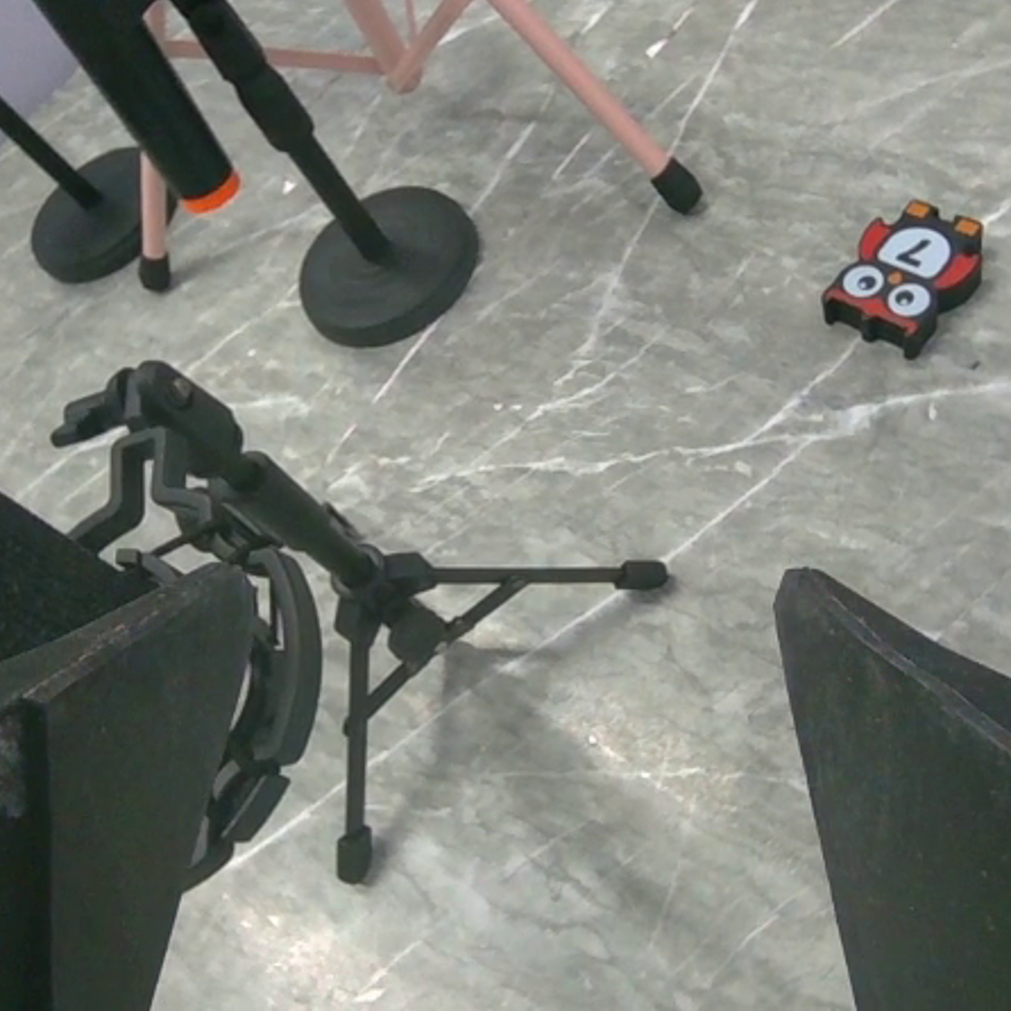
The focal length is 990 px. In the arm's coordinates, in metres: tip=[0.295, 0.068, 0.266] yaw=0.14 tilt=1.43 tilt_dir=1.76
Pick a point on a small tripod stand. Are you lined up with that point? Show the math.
Small tripod stand: at (184, 420)
Spot straight below the gripper: (757, 866)
Gap right in the picture ≈ -0.118 m
Gap up in the picture ≈ 0.089 m
Picture right, in the arm's axes = (cos(yaw), sin(yaw)) = (cos(0.14), sin(0.14)) = (0.990, 0.140)
Picture up, in the arm's axes = (-sin(yaw), cos(yaw)) = (-0.140, 0.990)
Move = gap right × picture right + gap up × picture up = -0.118 × (0.990, 0.140) + 0.089 × (-0.140, 0.990) = (-0.129, 0.072) m
Goal = tip + move = (0.295, 0.068) + (-0.129, 0.072) = (0.166, 0.140) m
Distance to move = √((-0.129)² + 0.072²) = 0.148 m
Lined up (within 0.02 m)? 0.148 ≥ 0.02, so no
